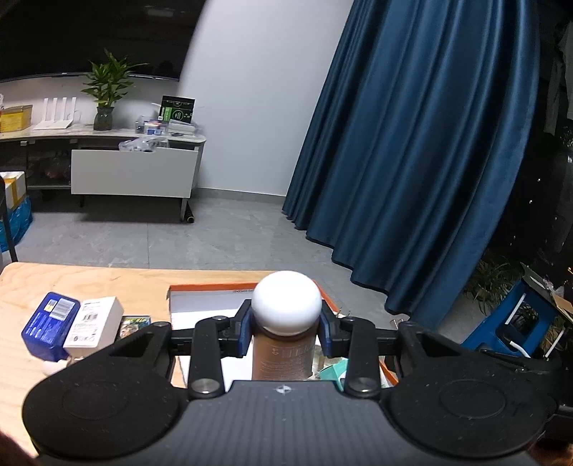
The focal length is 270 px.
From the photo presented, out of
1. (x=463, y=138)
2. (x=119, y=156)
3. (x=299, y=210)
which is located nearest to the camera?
(x=463, y=138)

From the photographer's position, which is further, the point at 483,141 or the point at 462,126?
the point at 462,126

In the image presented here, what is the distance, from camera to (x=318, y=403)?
0.054m

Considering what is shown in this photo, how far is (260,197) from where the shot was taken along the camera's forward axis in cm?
194.0

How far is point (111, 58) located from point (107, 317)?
131.4 centimetres

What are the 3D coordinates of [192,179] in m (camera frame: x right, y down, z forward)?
(-0.436, -0.309, 1.189)

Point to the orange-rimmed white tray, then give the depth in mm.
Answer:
[211,288], 355 mm

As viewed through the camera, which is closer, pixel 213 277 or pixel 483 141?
pixel 213 277

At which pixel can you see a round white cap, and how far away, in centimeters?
[285, 303], 11.2 centimeters

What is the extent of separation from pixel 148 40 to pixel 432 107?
1483 millimetres

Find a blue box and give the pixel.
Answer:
[50, 324]

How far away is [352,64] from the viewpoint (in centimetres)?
128.4

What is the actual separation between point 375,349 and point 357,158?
147.0 cm

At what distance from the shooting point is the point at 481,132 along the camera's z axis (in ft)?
2.549

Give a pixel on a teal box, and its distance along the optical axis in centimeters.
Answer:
(335, 371), 26.2 centimeters

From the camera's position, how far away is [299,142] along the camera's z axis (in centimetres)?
179.9

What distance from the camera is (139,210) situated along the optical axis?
4.431 feet

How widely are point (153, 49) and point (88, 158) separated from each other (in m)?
0.726

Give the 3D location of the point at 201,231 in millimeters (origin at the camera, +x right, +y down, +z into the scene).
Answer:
(-443, -71, 1384)

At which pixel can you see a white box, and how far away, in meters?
(95, 321), 0.237 meters

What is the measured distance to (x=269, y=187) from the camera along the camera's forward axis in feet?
6.323

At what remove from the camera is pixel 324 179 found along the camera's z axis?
1.623 metres

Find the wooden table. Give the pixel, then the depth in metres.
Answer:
(82, 280), 0.328 metres
